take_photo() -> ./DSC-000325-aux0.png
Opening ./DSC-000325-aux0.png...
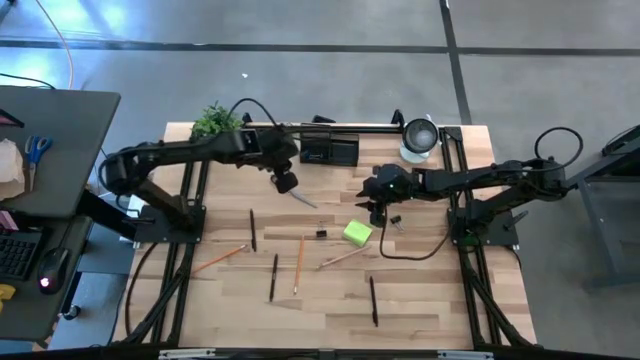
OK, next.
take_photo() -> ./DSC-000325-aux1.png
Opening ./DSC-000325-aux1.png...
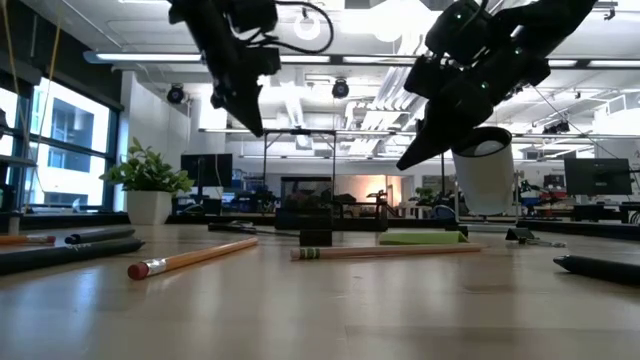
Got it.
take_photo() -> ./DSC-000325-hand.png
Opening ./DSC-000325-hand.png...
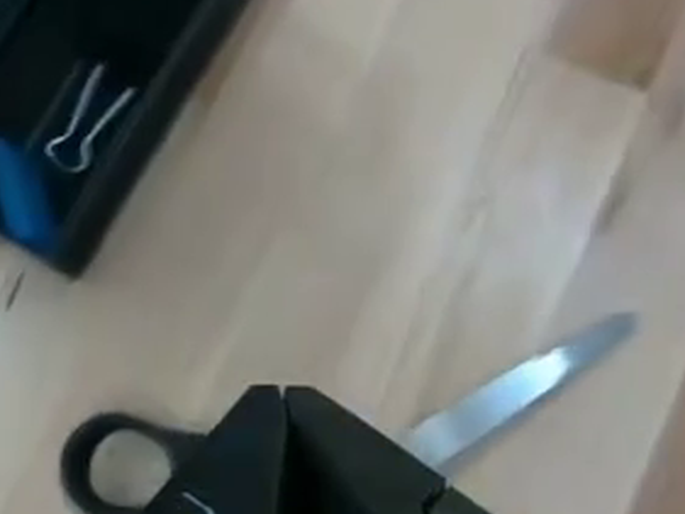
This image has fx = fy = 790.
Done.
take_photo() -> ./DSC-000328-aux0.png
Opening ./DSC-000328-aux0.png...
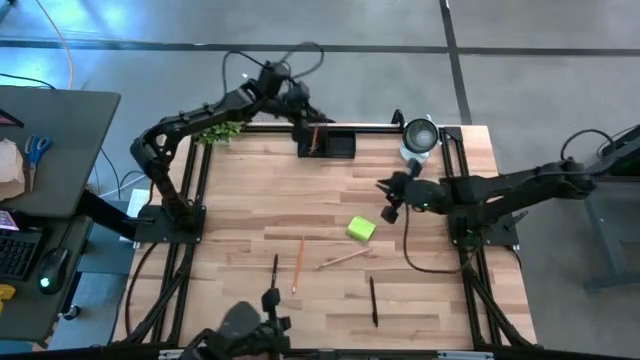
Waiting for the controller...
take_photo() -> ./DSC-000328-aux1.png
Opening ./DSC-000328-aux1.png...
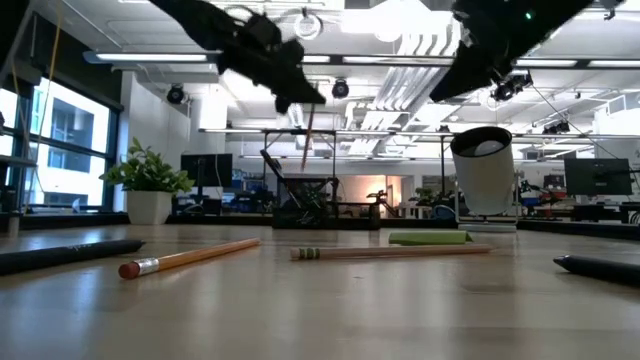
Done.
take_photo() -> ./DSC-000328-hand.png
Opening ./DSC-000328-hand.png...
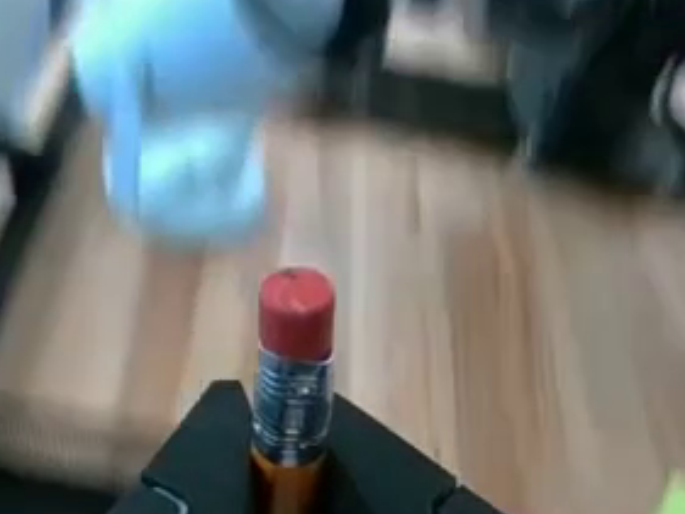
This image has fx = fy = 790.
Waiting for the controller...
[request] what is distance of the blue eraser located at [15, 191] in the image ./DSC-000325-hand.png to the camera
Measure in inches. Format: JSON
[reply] {"result_in": 10.6}
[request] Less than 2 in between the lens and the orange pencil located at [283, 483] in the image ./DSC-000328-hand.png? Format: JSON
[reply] {"result": false}
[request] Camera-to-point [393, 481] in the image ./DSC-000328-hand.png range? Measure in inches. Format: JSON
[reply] {"result_in": 3.0}
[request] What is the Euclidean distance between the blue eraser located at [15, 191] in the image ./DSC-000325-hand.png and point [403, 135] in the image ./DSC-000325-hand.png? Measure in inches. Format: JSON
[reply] {"result_in": 5.4}
